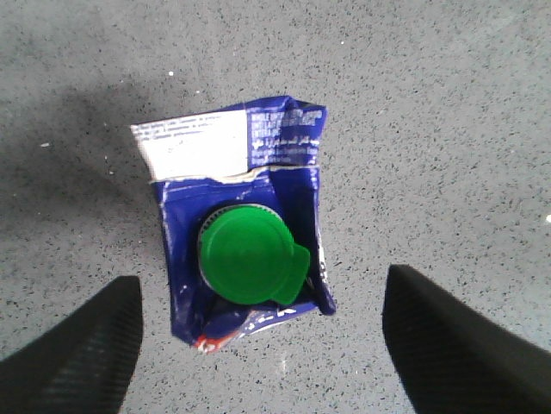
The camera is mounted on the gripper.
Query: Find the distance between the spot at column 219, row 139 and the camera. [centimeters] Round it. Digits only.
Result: 14
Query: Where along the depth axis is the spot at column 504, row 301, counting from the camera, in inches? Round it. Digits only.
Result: 13
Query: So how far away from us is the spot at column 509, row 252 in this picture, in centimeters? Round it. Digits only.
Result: 34
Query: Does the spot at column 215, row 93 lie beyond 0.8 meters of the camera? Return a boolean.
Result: false
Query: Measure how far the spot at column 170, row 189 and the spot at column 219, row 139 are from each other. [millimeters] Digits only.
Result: 23
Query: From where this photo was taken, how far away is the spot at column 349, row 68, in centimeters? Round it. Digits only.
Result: 37
